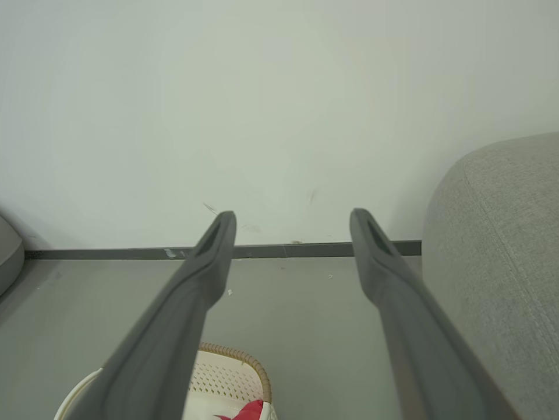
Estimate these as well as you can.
Measured in 3D, the distance from the point at (x=110, y=292) to the point at (x=81, y=25) is 64 cm.
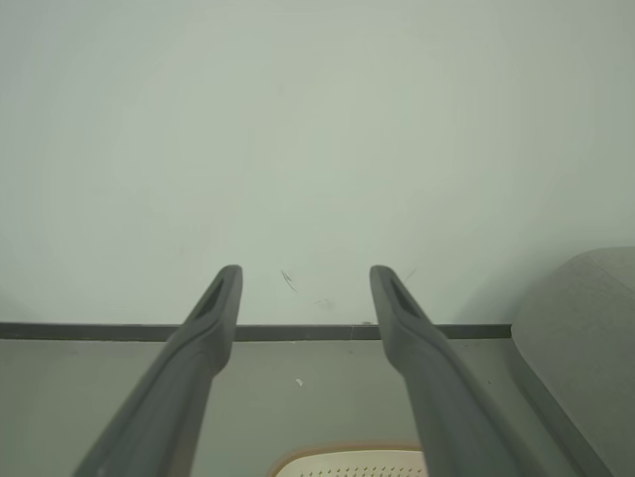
Measured in 3D, the distance from the point at (x=218, y=61) to the point at (x=90, y=395) is 59 cm.
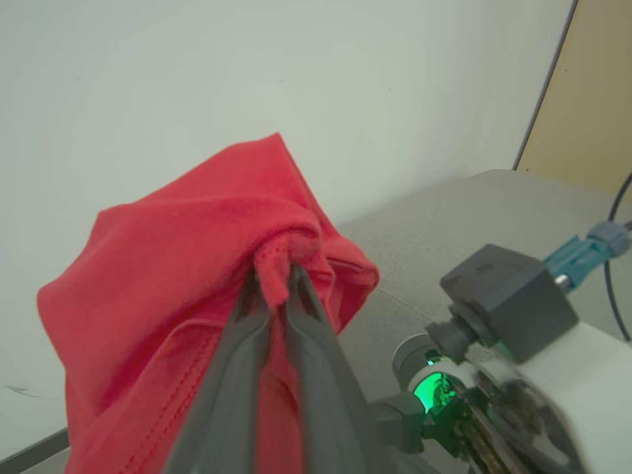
Measured in 3D, the distance from the point at (x=198, y=56) to the point at (x=190, y=23) is 4 cm.
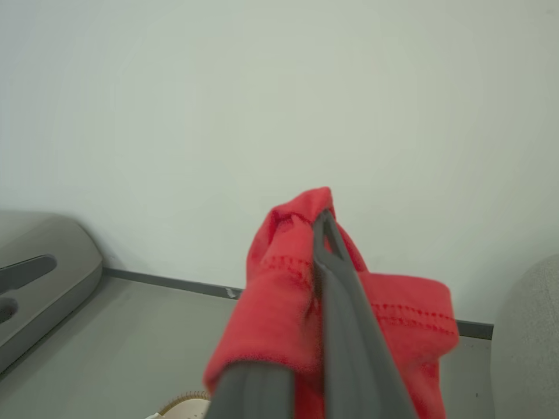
Measured in 3D, the distance from the point at (x=157, y=59) to the point at (x=499, y=51) is 54 cm.
